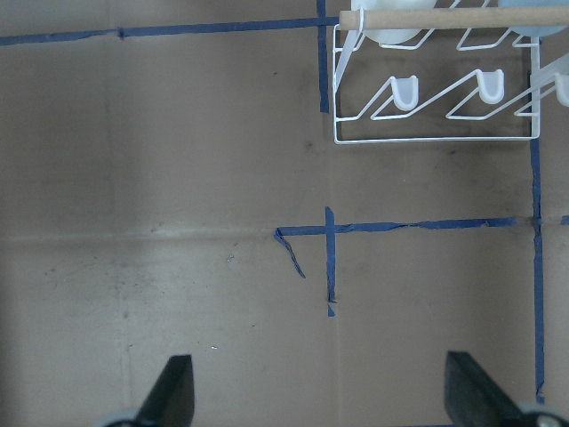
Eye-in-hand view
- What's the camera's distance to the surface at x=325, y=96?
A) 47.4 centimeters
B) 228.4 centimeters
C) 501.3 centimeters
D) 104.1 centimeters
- A)
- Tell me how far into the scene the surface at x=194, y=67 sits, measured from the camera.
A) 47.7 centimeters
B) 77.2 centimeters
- A)
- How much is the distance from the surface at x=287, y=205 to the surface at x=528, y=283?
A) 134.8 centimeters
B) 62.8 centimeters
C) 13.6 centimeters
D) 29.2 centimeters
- D)
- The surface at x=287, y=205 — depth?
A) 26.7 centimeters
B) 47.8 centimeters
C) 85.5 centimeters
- B)
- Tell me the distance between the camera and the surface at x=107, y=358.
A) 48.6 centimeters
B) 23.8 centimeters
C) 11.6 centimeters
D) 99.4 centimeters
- A)
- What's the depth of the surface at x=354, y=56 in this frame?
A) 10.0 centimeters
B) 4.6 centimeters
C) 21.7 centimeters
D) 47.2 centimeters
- D)
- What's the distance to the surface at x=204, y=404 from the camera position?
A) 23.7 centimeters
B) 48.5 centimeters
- B)
